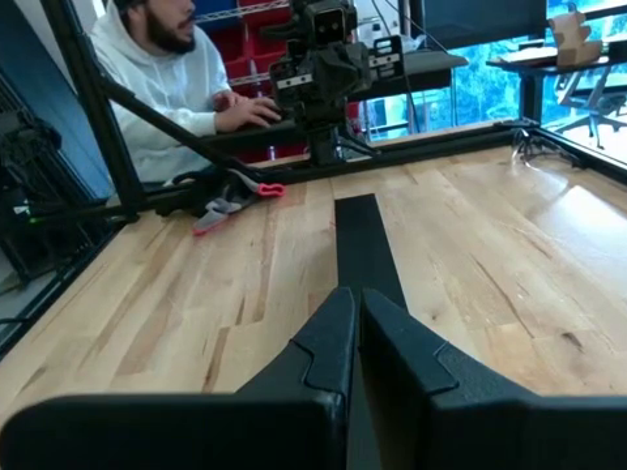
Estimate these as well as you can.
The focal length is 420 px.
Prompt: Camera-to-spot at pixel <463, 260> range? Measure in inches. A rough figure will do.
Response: 17 inches

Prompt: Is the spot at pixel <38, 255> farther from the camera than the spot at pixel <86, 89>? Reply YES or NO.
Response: YES

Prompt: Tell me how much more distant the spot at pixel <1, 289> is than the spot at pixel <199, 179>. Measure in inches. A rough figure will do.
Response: 73 inches

